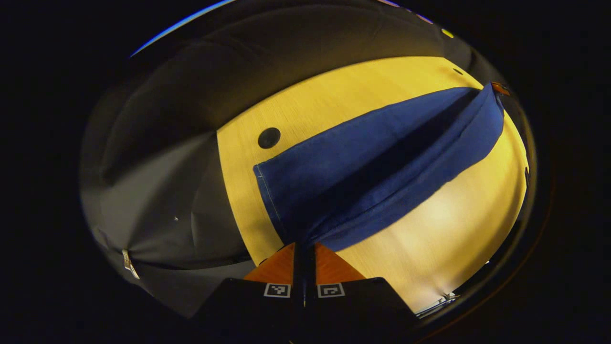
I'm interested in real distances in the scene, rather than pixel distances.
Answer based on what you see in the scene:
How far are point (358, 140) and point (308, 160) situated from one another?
8.5 centimetres

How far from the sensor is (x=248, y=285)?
0.057m

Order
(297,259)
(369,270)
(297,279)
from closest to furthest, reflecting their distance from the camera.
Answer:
(297,279)
(297,259)
(369,270)

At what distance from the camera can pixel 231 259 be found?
0.406 meters

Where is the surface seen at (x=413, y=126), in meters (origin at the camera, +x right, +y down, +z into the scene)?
(0.180, -0.091, 0.194)

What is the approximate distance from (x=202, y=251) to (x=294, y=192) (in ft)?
1.341

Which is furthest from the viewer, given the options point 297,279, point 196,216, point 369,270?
point 196,216

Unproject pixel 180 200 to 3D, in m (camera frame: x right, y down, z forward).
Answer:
(-0.364, 0.086, 0.331)

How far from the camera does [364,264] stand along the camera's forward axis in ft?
0.609

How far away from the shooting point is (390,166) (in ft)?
0.627

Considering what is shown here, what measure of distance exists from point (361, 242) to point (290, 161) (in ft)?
0.597

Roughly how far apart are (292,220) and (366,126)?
202mm

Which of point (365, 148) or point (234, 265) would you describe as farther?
point (234, 265)

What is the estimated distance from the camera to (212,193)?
0.402m

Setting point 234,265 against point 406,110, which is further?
point 234,265

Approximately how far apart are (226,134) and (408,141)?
15.07 inches

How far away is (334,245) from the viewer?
19.6cm

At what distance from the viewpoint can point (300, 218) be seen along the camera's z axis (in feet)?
0.711

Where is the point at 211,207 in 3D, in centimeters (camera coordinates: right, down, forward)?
(-29.3, 11.4, 40.4)

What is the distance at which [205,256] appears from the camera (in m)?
0.344

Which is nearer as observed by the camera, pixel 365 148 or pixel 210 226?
pixel 365 148

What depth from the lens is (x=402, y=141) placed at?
0.196 metres

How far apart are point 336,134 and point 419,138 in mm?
139
